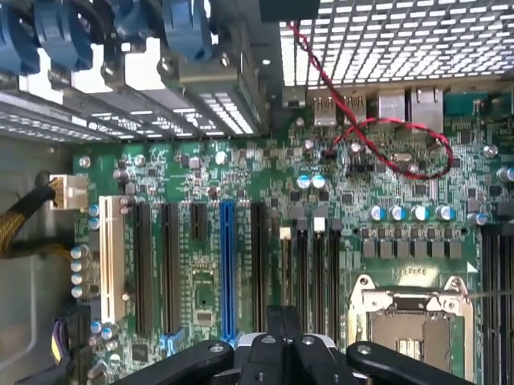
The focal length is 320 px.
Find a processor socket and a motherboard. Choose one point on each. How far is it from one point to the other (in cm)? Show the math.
Processor socket: at (409, 320), depth ≈ 20.1 cm
Motherboard: at (202, 233), depth ≈ 21.1 cm
Gap in the image plane ≈ 14.5 cm
Depth gap = 21.1 - 20.1 = 1.0 cm
Distance = √(gap in the image plane² + depth gap²) = √(14.5² + 1.0²) = 14.5 cm
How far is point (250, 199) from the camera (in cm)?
21.4
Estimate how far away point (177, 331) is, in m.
0.217
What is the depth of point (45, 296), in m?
0.210
